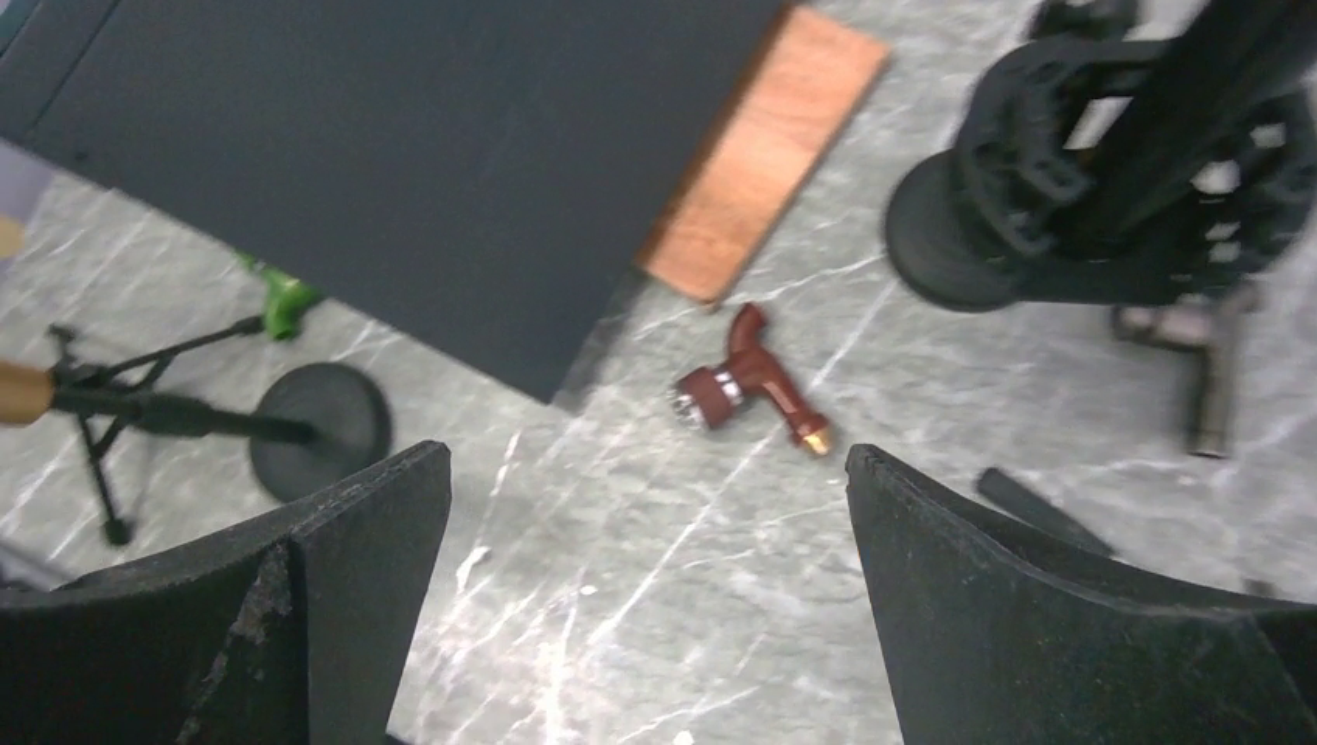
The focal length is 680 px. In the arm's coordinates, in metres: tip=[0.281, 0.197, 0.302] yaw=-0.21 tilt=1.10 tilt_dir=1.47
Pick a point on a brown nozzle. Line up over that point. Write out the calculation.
Brown nozzle: at (715, 388)
Going straight down, the gripper lands at: (757, 497)
Offset right in the picture ≈ -0.021 m
Offset up in the picture ≈ 0.064 m
Picture right, in the arm's axes = (cos(yaw), sin(yaw)) = (cos(-0.21), sin(-0.21)) = (0.978, -0.208)
Picture up, in the arm's axes = (-sin(yaw), cos(yaw)) = (0.208, 0.978)
Move = offset right × picture right + offset up × picture up = -0.021 × (0.978, -0.208) + 0.064 × (0.208, 0.978) = (-0.007, 0.067) m
Goal = tip + move = (0.281, 0.197) + (-0.007, 0.067) = (0.274, 0.264) m
Distance to move = √((-0.007)² + 0.067²) = 0.067 m
Lined up to begin with (within 0.02 m)? 0.067 ≥ 0.02, so no
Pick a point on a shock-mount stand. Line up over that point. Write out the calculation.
Shock-mount stand: at (1030, 218)
Going straight down, the gripper lands at: (757, 497)
Offset right in the picture ≈ 0.104 m
Offset up in the picture ≈ 0.076 m
Picture right, in the arm's axes = (cos(yaw), sin(yaw)) = (cos(-0.21), sin(-0.21)) = (0.978, -0.208)
Picture up, in the arm's axes = (-sin(yaw), cos(yaw)) = (0.208, 0.978)
Move = offset right × picture right + offset up × picture up = 0.104 × (0.978, -0.208) + 0.076 × (0.208, 0.978) = (0.118, 0.053) m
Goal = tip + move = (0.281, 0.197) + (0.118, 0.053) = (0.399, 0.250) m
Distance to move = √(0.118² + 0.053²) = 0.129 m
Lined up to begin with (within 0.02 m)? 0.129 ≥ 0.02, so no
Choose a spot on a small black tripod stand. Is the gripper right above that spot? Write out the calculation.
Small black tripod stand: at (317, 427)
Going straight down, the gripper lands at: (757, 497)
Offset right in the picture ≈ -0.308 m
Offset up in the picture ≈ 0.048 m
Picture right, in the arm's axes = (cos(yaw), sin(yaw)) = (cos(-0.21), sin(-0.21)) = (0.978, -0.208)
Picture up, in the arm's axes = (-sin(yaw), cos(yaw)) = (0.208, 0.978)
Move = offset right × picture right + offset up × picture up = -0.308 × (0.978, -0.208) + 0.048 × (0.208, 0.978) = (-0.291, 0.111) m
Goal = tip + move = (0.281, 0.197) + (-0.291, 0.111) = (-0.010, 0.308) m
Distance to move = √((-0.291)² + 0.111²) = 0.311 m
Lined up (within 0.02 m)? 0.311 ≥ 0.02, so no
